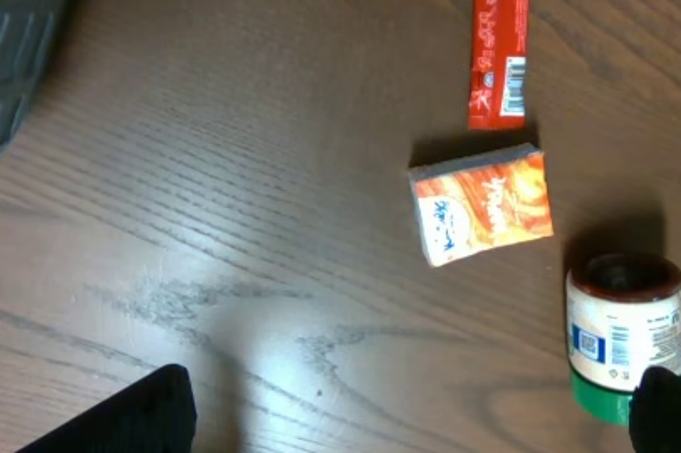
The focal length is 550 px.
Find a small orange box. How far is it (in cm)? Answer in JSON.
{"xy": [480, 195], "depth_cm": 29.3}
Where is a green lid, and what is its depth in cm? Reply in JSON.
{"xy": [603, 403], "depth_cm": 32.1}
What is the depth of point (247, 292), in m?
0.320
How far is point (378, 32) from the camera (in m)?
0.292
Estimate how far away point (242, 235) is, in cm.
31.0
